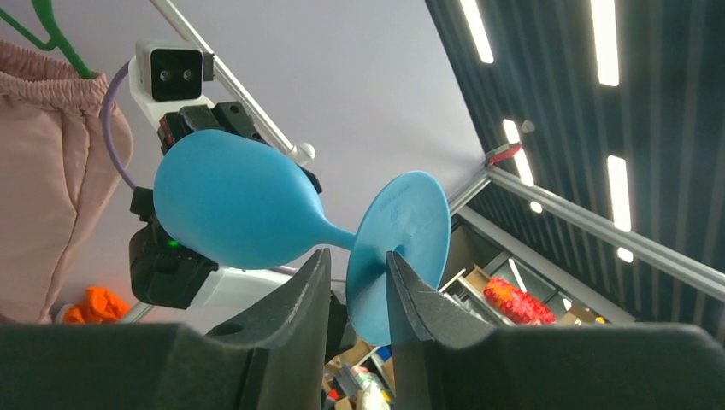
point (634, 268) depth: 450 centimetres
point (139, 73) distance to camera: 30 centimetres
point (634, 55) depth estimate: 223 centimetres
closest to lens, point (437, 131) or point (217, 219): point (217, 219)
point (38, 207) depth value: 44 centimetres
point (498, 118) camera depth: 422 centimetres
